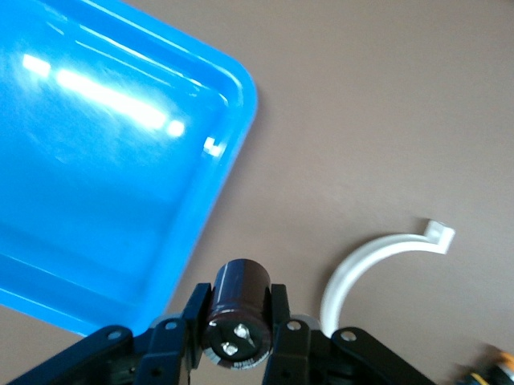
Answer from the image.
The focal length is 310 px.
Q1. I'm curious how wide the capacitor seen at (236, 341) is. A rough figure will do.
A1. 3 cm

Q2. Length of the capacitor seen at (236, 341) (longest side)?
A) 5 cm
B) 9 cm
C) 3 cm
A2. A

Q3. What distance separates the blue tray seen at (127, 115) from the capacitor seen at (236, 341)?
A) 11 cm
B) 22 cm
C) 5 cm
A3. B

